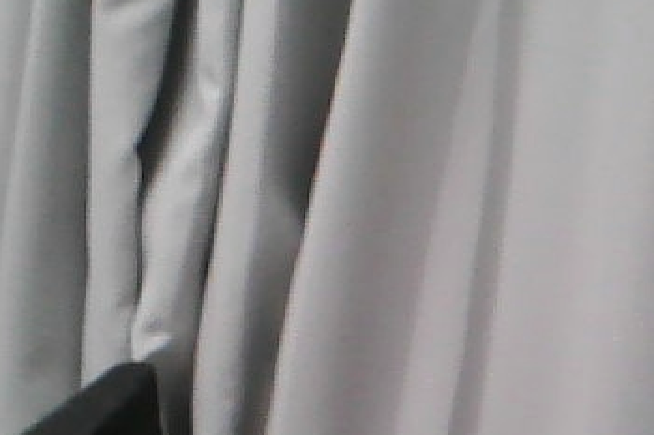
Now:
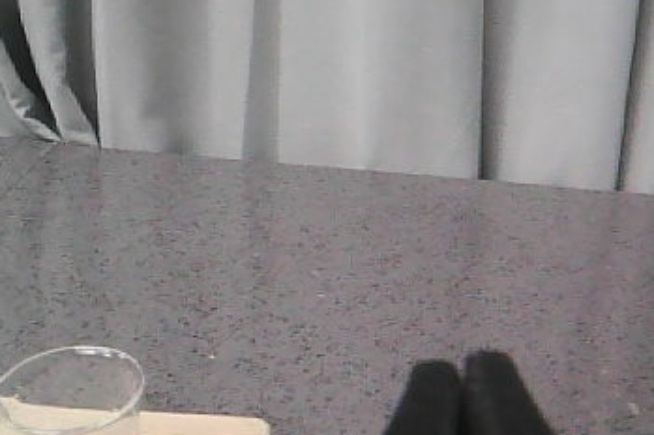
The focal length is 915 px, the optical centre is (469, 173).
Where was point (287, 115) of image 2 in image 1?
out of view
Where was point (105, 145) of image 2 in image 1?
out of view
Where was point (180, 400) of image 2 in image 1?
out of view
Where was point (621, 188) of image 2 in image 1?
out of view
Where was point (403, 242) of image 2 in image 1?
out of view
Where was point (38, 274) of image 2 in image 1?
out of view
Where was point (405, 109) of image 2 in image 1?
out of view
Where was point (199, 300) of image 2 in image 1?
out of view
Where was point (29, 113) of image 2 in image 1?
out of view
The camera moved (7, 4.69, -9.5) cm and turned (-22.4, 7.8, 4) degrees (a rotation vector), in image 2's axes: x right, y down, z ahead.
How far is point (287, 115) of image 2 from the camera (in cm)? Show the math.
In image 1: out of view, so can't triangulate
Depth: about 72.8 cm
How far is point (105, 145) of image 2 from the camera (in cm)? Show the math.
In image 1: out of view, so can't triangulate
Depth: about 70.3 cm
